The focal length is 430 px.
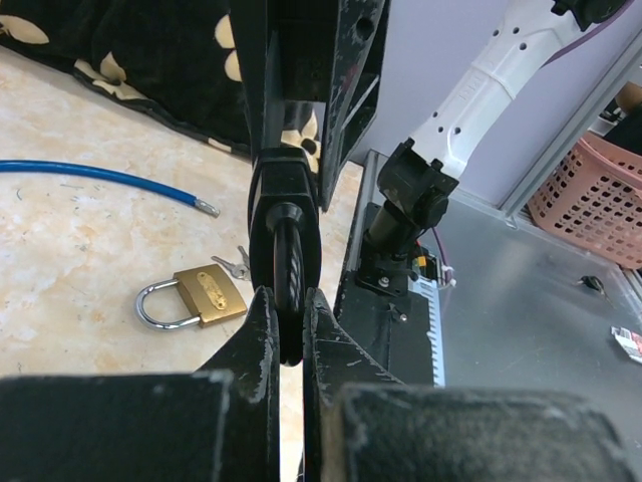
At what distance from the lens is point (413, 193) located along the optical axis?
52.2cm

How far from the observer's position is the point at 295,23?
202mm

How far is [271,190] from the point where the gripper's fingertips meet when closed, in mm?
38

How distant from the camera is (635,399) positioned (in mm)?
578

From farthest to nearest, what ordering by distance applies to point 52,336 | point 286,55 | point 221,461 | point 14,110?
point 14,110 → point 52,336 → point 286,55 → point 221,461

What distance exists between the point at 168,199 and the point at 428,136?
0.323 meters

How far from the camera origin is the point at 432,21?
73.0 centimetres

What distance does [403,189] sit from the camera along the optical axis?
529mm

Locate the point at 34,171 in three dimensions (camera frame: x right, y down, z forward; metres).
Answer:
(-0.326, -0.079, 0.470)

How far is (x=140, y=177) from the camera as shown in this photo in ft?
1.723

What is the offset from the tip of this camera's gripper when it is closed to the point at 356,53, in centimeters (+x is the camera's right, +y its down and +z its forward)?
(2.5, -10.0, 3.9)

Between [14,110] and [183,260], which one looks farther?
[14,110]

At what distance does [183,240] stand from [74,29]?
0.373m

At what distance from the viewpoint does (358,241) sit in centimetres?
61.5

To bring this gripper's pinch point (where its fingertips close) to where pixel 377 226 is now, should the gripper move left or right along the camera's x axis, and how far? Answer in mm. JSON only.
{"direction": "right", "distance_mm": 84}

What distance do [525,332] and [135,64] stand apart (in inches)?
26.08

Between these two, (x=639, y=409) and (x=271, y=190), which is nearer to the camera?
(x=271, y=190)

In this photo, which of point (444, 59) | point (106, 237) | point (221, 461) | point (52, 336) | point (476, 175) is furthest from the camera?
point (476, 175)

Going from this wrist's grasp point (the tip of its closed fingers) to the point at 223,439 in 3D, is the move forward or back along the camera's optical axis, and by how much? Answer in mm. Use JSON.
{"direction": "back", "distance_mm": 118}

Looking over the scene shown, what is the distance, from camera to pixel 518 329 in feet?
1.957

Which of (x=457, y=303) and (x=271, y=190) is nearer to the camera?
(x=271, y=190)

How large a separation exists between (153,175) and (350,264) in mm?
281

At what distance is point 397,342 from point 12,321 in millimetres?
371

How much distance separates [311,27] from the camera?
0.203m

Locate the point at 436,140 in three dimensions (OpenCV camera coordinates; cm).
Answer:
(13.2, -11.6, 50.7)

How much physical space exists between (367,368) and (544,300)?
690 millimetres

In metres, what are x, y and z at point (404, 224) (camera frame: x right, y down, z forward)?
(0.106, -0.021, 0.562)
